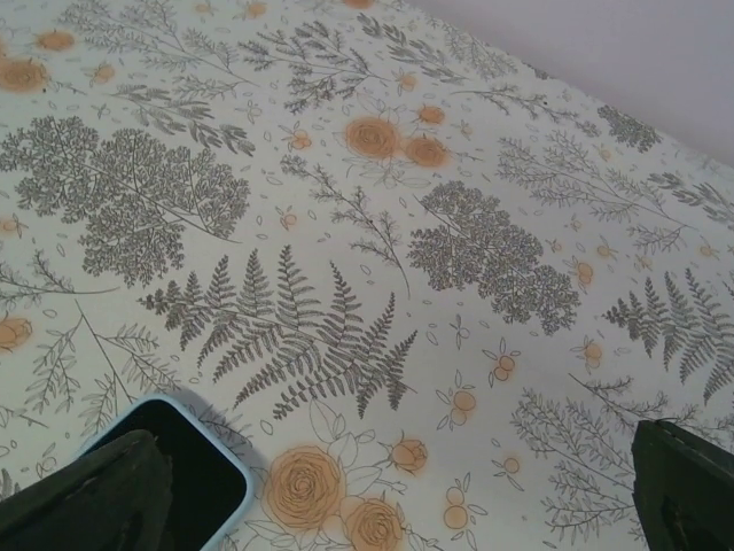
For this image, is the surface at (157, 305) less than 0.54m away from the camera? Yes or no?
yes
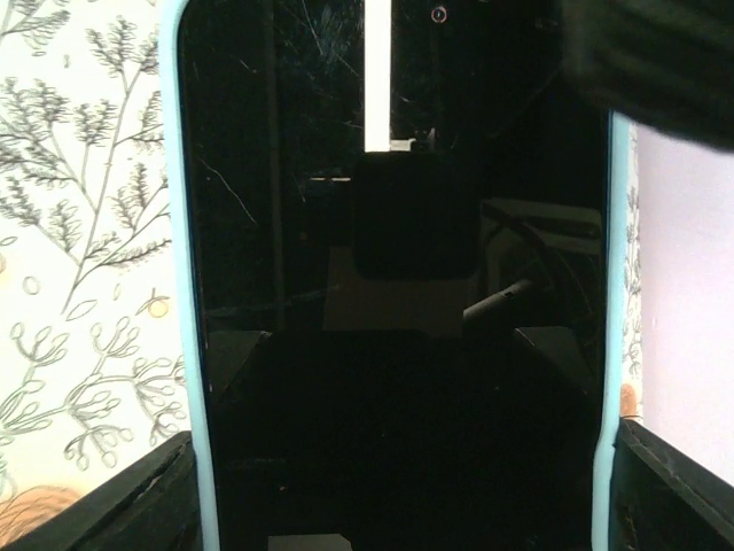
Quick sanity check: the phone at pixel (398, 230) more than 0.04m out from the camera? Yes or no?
yes
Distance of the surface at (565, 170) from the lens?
The surface at (565, 170) is at a depth of 0.08m.
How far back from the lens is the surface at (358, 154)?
Measured from the camera, the surface at (358, 154) is 0.08m away.
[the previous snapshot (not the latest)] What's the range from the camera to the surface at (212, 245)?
From the lens, the surface at (212, 245) is about 0.30m away.
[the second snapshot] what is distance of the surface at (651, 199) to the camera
Seen from the camera, the surface at (651, 199) lies at a depth of 0.44m.
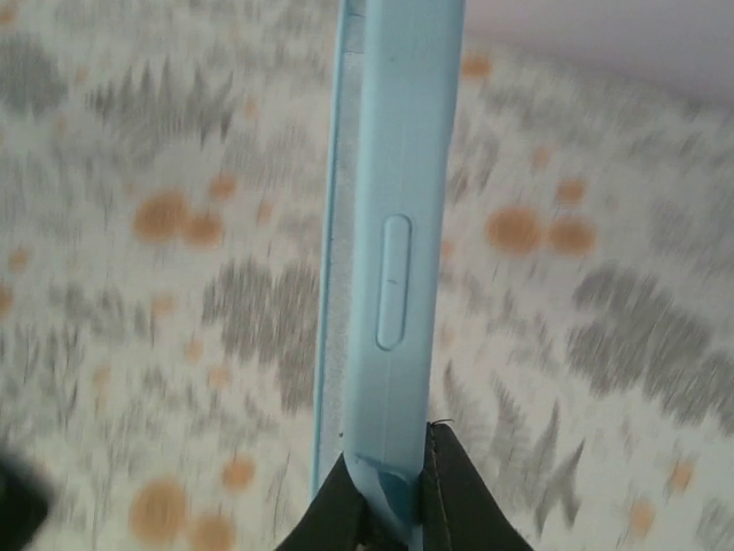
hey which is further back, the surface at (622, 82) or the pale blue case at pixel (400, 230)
Looking at the surface at (622, 82) and the pale blue case at pixel (400, 230), the one further back is the surface at (622, 82).
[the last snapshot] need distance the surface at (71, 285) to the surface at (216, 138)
Measured in 3D, the distance from the surface at (71, 285) to the surface at (216, 138) is 0.16m.
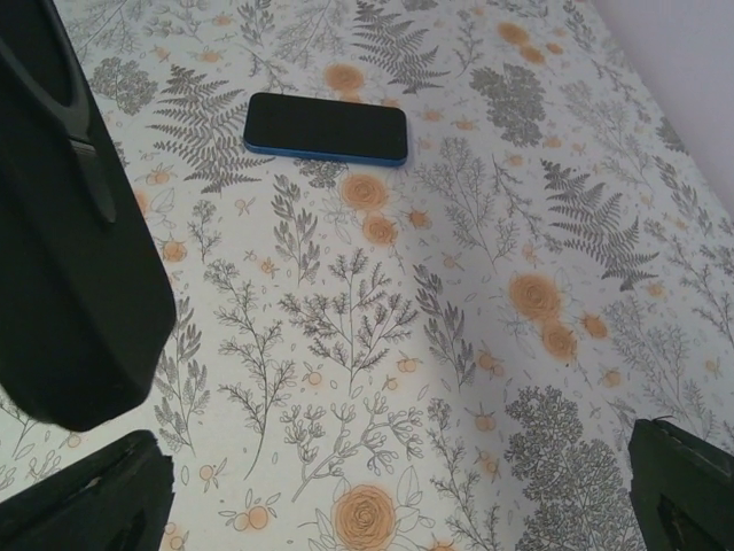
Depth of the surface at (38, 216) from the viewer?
From the viewpoint of this photo, the surface at (38, 216) is 0.07m away.
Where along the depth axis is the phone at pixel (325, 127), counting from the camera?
The distance between the camera and the phone at pixel (325, 127) comes out to 0.46m.
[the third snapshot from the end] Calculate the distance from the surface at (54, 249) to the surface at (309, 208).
The direct distance between the surface at (54, 249) and the surface at (309, 208) works out to 0.14m.
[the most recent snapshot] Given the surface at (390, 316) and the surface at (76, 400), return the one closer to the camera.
Between the surface at (390, 316) and the surface at (76, 400), the one closer to the camera is the surface at (76, 400).
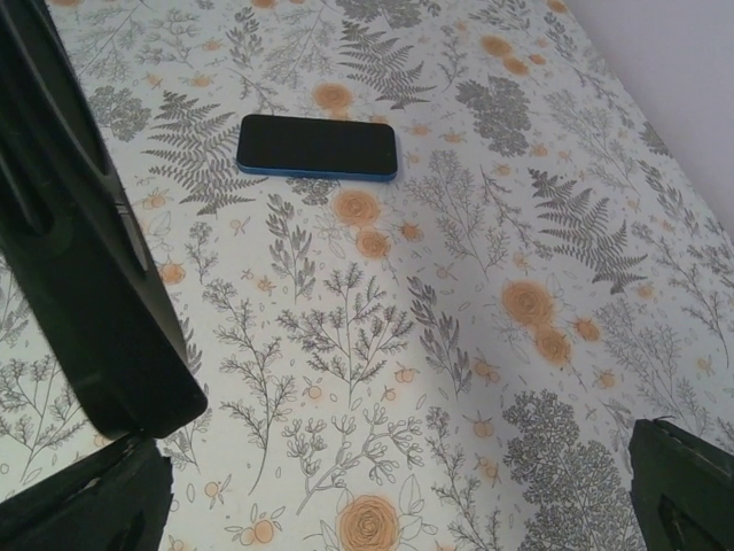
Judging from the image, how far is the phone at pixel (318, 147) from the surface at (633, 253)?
Measured point to point, the phone at pixel (318, 147) and the surface at (633, 253) are 0.32m apart.
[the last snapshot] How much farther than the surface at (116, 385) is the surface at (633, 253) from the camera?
The distance from the camera to the surface at (633, 253) minus the distance to the surface at (116, 385) comes out to 0.38m.
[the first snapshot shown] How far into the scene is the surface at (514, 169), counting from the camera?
From the lens, the surface at (514, 169) is about 0.37m away.
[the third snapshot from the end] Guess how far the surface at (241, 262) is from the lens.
The range from the camera to the surface at (241, 262) is 0.38m.
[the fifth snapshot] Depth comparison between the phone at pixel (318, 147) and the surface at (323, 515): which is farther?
Of the pair the phone at pixel (318, 147) and the surface at (323, 515), the one farther out is the phone at pixel (318, 147).
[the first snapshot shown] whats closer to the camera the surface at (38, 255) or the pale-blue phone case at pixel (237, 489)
In the comparison between the surface at (38, 255) and the pale-blue phone case at pixel (237, 489), the closer to the camera is the pale-blue phone case at pixel (237, 489).
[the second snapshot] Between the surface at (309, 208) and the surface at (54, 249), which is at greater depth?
When the surface at (309, 208) and the surface at (54, 249) are compared by camera distance, the farther is the surface at (54, 249).
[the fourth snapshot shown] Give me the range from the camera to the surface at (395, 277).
Relative to the camera, the surface at (395, 277) sits at a depth of 0.40m.
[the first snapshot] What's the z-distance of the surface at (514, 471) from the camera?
The surface at (514, 471) has a depth from the camera of 0.26m.
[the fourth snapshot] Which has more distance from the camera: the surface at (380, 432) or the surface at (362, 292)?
Of the surface at (362, 292) and the surface at (380, 432), the one farther from the camera is the surface at (362, 292).
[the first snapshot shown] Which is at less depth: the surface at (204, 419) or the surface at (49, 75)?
Between the surface at (204, 419) and the surface at (49, 75), the lens is nearest to the surface at (204, 419).
